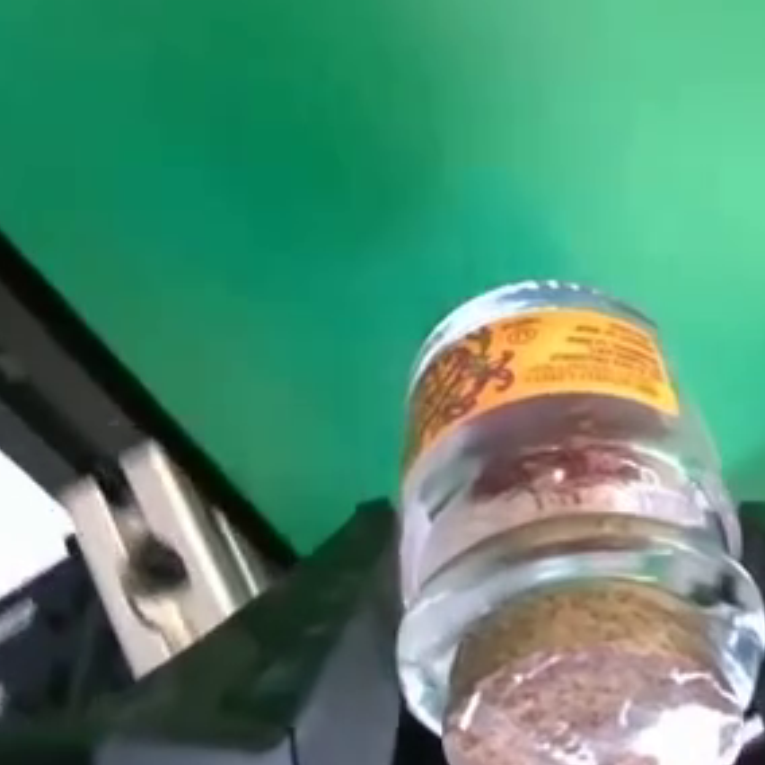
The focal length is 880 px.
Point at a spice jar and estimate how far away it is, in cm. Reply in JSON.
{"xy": [580, 631], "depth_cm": 7.9}
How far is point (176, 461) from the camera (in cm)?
15.2
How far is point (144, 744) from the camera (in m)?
0.034
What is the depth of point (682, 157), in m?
0.149
